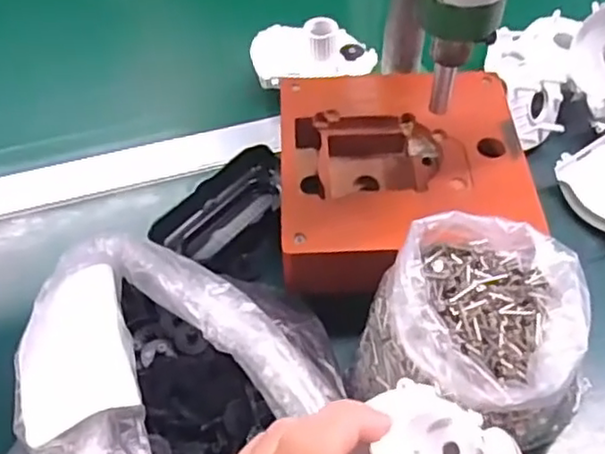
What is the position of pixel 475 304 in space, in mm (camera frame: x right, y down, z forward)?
(86, 38, 338)

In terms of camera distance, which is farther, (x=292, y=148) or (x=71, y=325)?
(x=292, y=148)

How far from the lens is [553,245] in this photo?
14.11 inches

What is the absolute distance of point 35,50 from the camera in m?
1.969

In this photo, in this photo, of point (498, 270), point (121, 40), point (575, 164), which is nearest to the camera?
point (498, 270)

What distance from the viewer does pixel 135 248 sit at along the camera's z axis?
1.199 feet

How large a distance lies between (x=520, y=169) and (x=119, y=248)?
0.241 meters

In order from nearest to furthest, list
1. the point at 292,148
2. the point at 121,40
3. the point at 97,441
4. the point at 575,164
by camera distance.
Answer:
the point at 97,441 < the point at 292,148 < the point at 575,164 < the point at 121,40

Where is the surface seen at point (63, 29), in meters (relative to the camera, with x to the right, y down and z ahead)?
(-0.685, -0.566, 1.963)

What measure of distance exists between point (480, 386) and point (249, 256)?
19.4 cm

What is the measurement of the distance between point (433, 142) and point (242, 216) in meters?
0.145

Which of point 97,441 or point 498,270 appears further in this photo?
point 498,270

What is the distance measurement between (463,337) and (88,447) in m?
0.182

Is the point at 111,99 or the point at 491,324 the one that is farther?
the point at 111,99

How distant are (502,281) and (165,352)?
0.183 meters

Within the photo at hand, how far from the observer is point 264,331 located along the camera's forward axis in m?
0.346

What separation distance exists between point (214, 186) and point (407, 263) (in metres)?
0.198

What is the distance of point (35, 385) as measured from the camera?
32.9 centimetres

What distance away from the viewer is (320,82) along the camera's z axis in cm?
46.8

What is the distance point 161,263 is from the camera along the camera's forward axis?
36.3cm

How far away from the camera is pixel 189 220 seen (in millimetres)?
473

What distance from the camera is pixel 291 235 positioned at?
15.21 inches

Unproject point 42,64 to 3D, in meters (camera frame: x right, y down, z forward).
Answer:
(-0.755, -0.471, 1.993)
